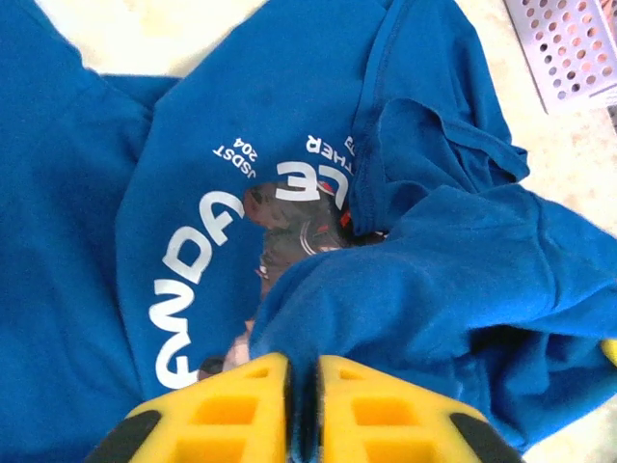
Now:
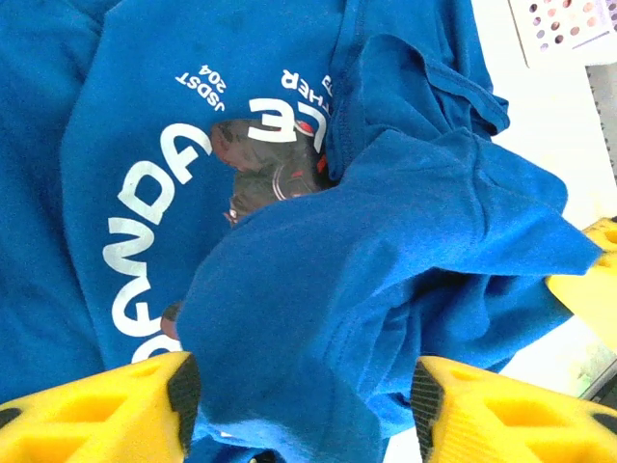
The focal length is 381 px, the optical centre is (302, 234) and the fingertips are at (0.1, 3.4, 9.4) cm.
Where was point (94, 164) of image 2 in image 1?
[144, 233]
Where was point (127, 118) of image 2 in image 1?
[172, 190]
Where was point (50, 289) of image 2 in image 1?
[104, 348]
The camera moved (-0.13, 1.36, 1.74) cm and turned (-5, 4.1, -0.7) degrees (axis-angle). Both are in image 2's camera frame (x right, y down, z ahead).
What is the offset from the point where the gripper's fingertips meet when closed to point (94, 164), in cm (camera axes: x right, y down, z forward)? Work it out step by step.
Match in image 1: (144, 233)
Lens distortion: small
With the camera's turn undone = (144, 233) rotated by (5, -4.1, 0.7) degrees = (110, 197)
Parallax in y = 197 - 164 = 33 px
Pixels from centre = 197 - 234 = -37 px
Depth = (focal length × move down - pixels from centre × move ahead) / parallax = (381 × 1.36 - (-37) × 1.74) / 33 = (518.16 - (-64.38)) / 33 = 582.54 / 33 = 17.7 cm
Right of the camera = (x - centre x) × depth / focal length = (94 - 302) × 17.7 / 381 = -9.7 cm
Down from the camera = (y - centre y) × depth / focal length = (164 - 234) × 17.7 / 381 = -3.3 cm
From the fingertips = (right, down, depth) - fingertips = (-9.7, -3.3, 17.7) - (0.1, 3.4, 9.4) = (-9.8, -6.7, 8.3) cm
Between the fingers? no
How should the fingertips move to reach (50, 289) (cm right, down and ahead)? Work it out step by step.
Match in image 1: (104, 348)
Lens distortion: small
With the camera's turn undone = (104, 348) rotated by (5, -4.1, 0.7) degrees = (72, 314)
Parallax in y = 314 - 289 = 25 px
Pixels from centre = 314 - 234 = 80 px
Depth = (focal length × move down - pixels from centre × move ahead) / parallax = (381 × 1.36 - 80 × 1.74) / 25 = (518.16 - 139.2) / 25 = 378.96 / 25 = 15.2 cm
Right of the camera = (x - centre x) × depth / focal length = (50 - 302) × 15.2 / 381 = -10.1 cm
Down from the camera = (y - centre y) × depth / focal length = (289 - 234) × 15.2 / 381 = 2.2 cm
From the fingertips = (right, down, depth) - fingertips = (-10.1, 2.2, 15.2) - (0.1, 3.4, 9.4) = (-10.2, -1.2, 5.8) cm
Between the fingers? no
